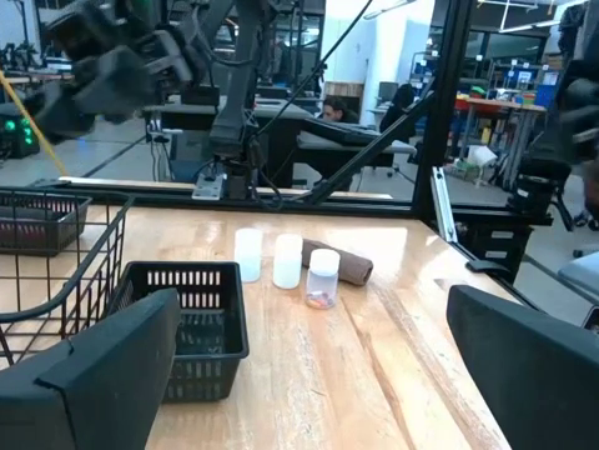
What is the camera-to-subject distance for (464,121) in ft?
13.829

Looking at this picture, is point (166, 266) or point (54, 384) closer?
point (54, 384)

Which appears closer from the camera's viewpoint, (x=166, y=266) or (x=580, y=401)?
(x=580, y=401)

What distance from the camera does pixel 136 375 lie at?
0.079 metres

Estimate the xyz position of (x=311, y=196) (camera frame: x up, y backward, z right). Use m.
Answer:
(0.054, -0.784, 0.022)

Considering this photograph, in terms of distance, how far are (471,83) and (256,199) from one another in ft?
13.938

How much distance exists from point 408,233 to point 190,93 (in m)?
0.750

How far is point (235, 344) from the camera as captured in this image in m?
0.325

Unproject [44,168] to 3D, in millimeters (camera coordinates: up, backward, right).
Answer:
(508, -3482, -2285)

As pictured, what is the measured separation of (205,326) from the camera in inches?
15.81

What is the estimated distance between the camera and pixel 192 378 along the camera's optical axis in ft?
0.948

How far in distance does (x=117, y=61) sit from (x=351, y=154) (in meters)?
0.844

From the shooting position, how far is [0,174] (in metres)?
3.257

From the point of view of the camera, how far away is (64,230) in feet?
1.695

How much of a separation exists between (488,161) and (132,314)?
4334 millimetres

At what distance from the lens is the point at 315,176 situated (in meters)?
1.178

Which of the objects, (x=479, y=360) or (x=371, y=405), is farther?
(x=371, y=405)

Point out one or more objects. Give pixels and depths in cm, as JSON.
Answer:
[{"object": "small black slotted bin", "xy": [189, 326], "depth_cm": 39.8}]
